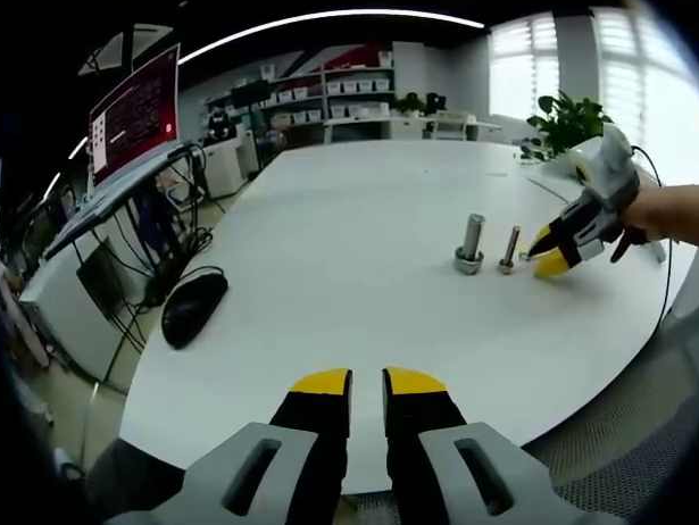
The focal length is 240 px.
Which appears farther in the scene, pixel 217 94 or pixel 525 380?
pixel 217 94

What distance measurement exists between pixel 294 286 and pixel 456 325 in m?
0.178

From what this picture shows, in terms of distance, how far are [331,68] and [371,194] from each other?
5.340 m

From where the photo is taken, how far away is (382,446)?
0.129m

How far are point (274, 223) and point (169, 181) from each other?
196.2cm

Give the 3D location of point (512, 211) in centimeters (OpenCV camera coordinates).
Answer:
(30.4, -9.6, 37.0)

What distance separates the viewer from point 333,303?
0.245 meters

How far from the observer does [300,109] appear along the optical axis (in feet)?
14.215

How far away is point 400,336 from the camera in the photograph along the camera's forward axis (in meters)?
0.203

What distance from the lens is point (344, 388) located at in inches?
3.42

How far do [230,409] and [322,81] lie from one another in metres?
5.545

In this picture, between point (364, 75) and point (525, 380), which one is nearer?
point (525, 380)

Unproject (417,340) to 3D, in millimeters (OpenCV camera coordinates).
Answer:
(59, 69, 198)

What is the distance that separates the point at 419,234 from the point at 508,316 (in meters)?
0.174

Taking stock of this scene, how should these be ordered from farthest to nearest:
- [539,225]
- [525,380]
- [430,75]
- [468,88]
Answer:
[430,75] → [468,88] → [539,225] → [525,380]

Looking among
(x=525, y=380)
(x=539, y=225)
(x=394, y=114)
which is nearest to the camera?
(x=525, y=380)

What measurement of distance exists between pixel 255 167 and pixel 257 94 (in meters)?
1.243

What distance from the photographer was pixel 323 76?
12.988ft

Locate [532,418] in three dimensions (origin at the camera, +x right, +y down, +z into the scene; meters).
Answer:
(0.139, 0.121, 0.114)

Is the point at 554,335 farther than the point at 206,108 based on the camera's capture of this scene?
No

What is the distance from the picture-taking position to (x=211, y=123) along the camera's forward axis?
11.671ft

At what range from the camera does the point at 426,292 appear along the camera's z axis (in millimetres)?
242

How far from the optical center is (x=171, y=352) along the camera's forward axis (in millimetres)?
201
